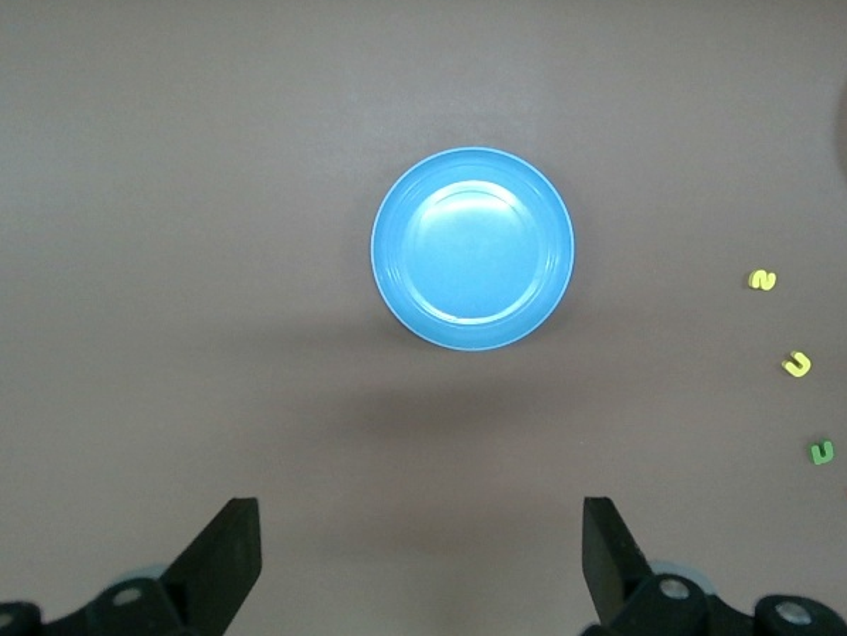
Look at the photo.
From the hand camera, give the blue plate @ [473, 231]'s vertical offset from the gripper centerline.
Up: 9.8 centimetres
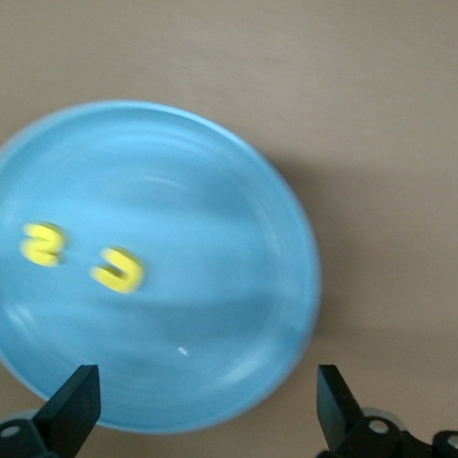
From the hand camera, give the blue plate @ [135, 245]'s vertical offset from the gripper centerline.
Up: 5.0 centimetres
